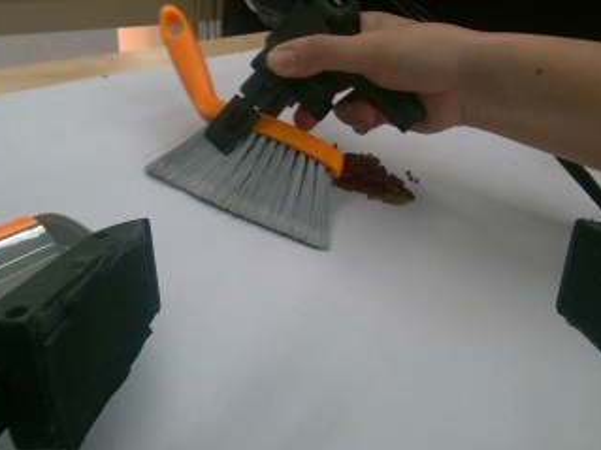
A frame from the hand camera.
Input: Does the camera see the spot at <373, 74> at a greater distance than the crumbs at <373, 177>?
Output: No.
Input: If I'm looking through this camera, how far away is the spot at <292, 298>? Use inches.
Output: It's about 9.3 inches away.
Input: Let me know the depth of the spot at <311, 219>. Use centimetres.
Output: That's 28.6 centimetres.
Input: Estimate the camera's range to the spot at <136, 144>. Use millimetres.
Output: Around 334 millimetres.
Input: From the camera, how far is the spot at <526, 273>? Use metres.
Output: Maybe 0.292 metres.
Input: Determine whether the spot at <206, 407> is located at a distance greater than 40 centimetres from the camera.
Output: No.
